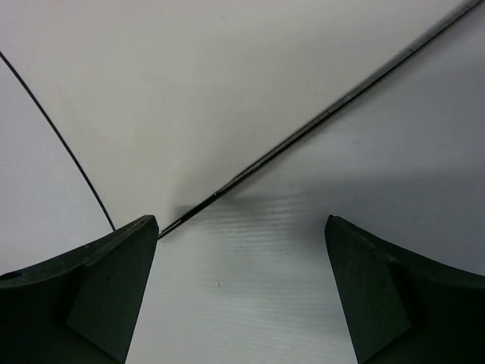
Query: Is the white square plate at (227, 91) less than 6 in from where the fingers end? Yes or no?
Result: Yes.
